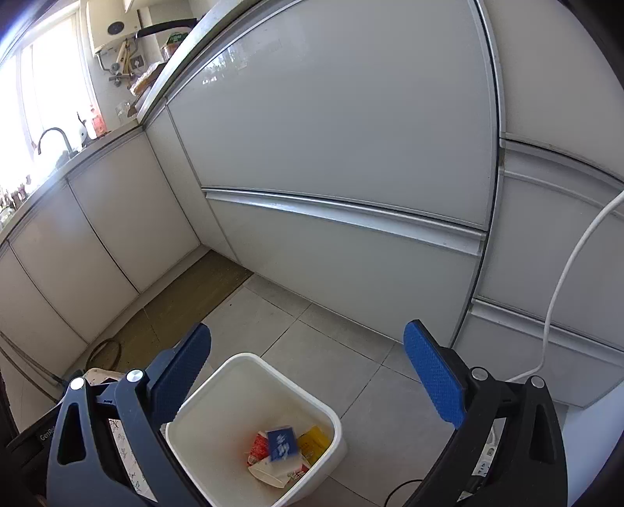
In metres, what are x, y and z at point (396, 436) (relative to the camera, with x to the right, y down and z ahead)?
(0.196, 0.396, 0.397)

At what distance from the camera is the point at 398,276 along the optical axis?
0.367m

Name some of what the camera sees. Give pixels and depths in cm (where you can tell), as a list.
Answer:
- white cable (566, 270)
- bin (249, 360): 36.3 cm

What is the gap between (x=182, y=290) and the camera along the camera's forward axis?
3.301 feet

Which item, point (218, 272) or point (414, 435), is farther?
point (218, 272)

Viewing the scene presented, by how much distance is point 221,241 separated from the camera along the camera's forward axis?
2.850 feet

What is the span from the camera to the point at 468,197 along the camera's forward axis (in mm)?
213

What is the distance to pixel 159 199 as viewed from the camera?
0.907m

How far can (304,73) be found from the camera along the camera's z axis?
0.783ft

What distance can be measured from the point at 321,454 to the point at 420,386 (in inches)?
10.90

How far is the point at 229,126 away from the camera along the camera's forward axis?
0.405 metres

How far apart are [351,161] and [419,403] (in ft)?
1.727

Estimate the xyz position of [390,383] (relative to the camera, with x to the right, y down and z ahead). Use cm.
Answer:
(20.0, 30.5, 50.3)

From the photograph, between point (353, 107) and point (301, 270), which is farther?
point (301, 270)

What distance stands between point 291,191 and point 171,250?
2.855ft

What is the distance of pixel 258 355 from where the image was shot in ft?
2.191

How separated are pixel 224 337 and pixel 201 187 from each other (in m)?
0.497
